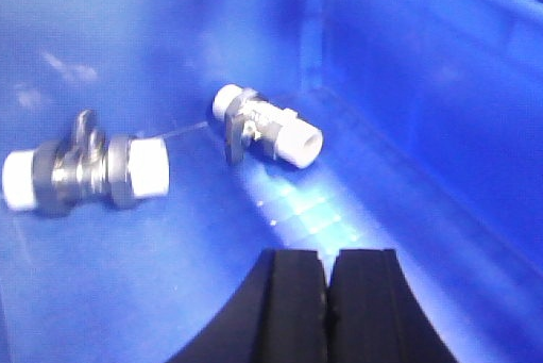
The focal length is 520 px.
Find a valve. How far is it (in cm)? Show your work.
Pixel: (50, 178)
Edges: (78, 114), (88, 199)
Size in pixels = sqrt((88 - 78)^2 + (199 - 114)^2) = 86 px
True size: about 6.2 cm
Distance = focal length * true size / size in pixels = 520 * 6.2 / 86 = 37.5 cm
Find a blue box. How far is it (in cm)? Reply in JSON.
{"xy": [480, 115], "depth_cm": 34.5}
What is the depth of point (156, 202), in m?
0.379
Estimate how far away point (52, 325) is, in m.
0.309
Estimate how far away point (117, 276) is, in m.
0.334
